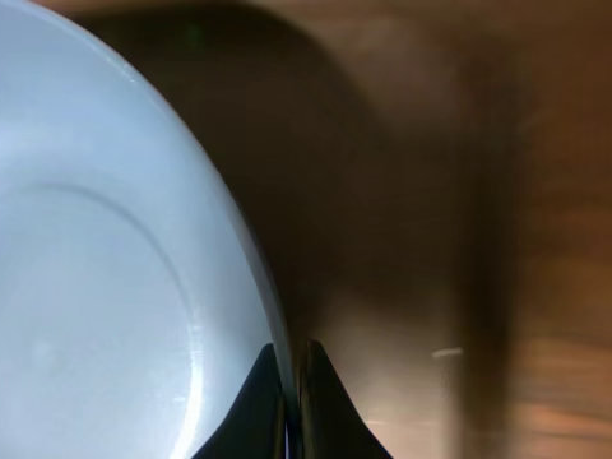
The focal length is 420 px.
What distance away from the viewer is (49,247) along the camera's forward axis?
0.432ft

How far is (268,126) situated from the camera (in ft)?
0.470

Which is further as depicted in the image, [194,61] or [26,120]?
[194,61]

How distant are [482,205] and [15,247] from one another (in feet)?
0.498

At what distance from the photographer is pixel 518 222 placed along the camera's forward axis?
126 mm

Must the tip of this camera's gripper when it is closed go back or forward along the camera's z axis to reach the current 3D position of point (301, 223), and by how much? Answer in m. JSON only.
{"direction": "forward", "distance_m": 0.045}

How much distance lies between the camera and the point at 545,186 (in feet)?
0.411

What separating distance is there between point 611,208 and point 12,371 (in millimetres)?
197

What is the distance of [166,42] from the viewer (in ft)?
0.503

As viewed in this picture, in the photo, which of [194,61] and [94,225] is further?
[194,61]

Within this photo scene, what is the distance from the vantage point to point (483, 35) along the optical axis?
0.128m

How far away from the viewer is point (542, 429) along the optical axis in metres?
0.123

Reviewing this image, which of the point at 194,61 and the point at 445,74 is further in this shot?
the point at 194,61

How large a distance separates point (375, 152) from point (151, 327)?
3.61 inches

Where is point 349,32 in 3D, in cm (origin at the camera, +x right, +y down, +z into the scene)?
(1.4, -6.5, 13.7)

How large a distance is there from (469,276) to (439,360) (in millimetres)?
27

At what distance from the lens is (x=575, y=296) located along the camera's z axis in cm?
12.3

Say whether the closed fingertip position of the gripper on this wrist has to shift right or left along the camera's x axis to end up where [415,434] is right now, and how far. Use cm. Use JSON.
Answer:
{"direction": "right", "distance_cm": 3.9}

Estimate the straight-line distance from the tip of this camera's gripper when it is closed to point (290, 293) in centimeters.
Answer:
4.6

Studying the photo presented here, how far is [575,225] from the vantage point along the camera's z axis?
0.123 metres

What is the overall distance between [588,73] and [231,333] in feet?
0.425

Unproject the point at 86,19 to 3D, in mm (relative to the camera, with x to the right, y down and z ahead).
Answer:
(-90, -86, 162)

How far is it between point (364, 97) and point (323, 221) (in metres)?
0.043

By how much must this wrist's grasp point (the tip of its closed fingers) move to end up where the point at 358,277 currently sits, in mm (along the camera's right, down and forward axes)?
(22, -19, 40)

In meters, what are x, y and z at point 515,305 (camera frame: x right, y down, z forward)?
(0.062, 0.022, 0.126)
